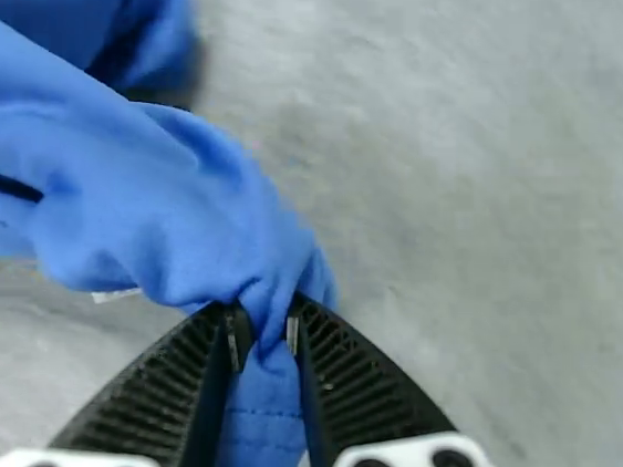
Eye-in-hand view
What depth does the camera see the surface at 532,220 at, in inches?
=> 10.7 in, roughly.
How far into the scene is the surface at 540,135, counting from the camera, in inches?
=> Its depth is about 11.0 in.
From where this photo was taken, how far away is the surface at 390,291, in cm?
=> About 26.2 cm from the camera.
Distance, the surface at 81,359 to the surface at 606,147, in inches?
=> 11.6 in
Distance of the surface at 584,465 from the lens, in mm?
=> Estimated at 263 mm.
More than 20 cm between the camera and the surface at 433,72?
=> Yes
